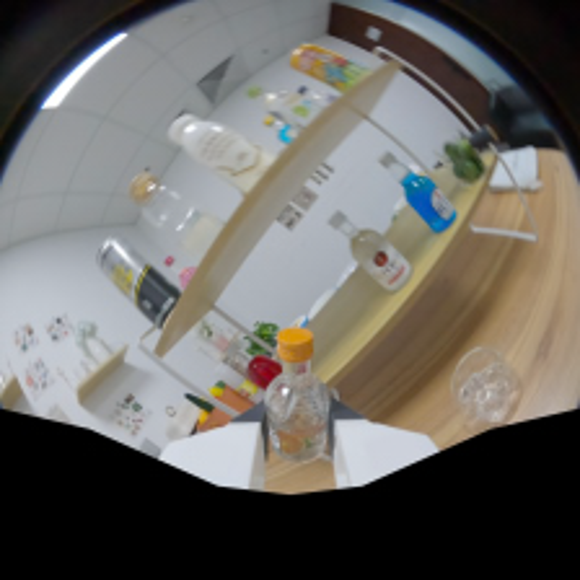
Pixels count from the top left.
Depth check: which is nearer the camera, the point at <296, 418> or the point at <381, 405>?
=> The point at <296, 418>.
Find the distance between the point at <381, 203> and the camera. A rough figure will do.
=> 1.86 m.
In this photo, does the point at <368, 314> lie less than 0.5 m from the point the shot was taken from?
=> Yep.
